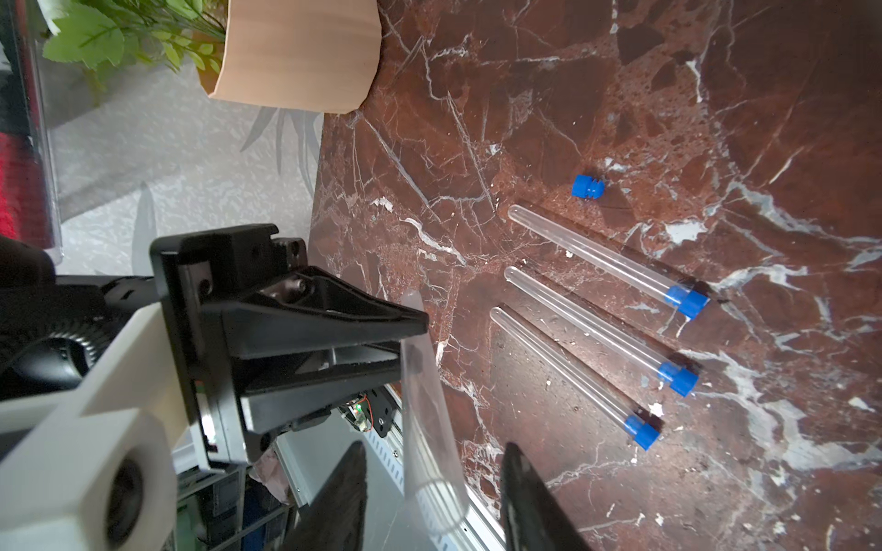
Q: State the lateral offset of the test tube at (635, 274) with respect to the gripper tips. Give it in m. No need to be exact. Tell me briefly.
A: 0.15 m right or so.
Q: How far does the TCP still need to travel forward to reach the level of the test tube at (635, 274) in m? No need to be exact. Tell me briefly.
A: Around 0.14 m forward.
Q: Estimate how much forward motion is left before the fingertips draw even with the blue stopper at (644, 435). Give it in m. No need to be exact. Tell me briefly.
A: It's 0.10 m.
Q: The blue stopper at (644, 435): left or right of the hand? Tell me briefly.
A: The blue stopper at (644, 435)? right.
